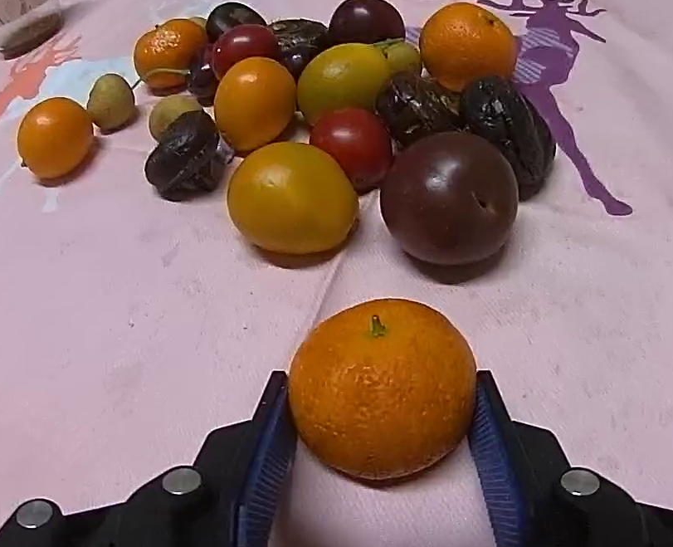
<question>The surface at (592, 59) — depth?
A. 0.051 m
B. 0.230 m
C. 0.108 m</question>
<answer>B. 0.230 m</answer>
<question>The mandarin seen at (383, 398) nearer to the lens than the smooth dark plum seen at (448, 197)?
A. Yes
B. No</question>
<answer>A. Yes</answer>
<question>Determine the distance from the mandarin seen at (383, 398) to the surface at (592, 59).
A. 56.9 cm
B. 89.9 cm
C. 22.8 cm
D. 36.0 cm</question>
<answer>C. 22.8 cm</answer>
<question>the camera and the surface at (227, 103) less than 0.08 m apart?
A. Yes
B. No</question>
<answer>B. No</answer>
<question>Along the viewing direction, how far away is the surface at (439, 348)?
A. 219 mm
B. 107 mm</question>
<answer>B. 107 mm</answer>
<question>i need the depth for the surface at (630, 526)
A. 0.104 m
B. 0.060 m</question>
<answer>B. 0.060 m</answer>
